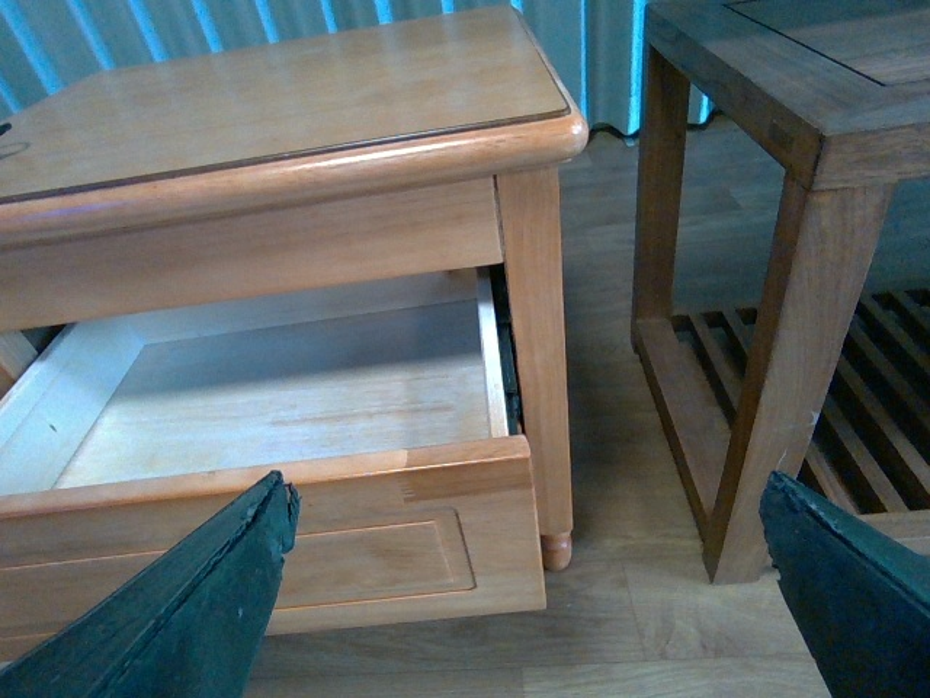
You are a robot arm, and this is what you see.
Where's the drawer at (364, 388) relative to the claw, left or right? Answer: left
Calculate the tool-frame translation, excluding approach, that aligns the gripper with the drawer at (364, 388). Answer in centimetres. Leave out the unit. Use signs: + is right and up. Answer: [-9.1, -18.7]
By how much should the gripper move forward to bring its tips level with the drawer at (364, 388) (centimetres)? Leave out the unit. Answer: 31.5
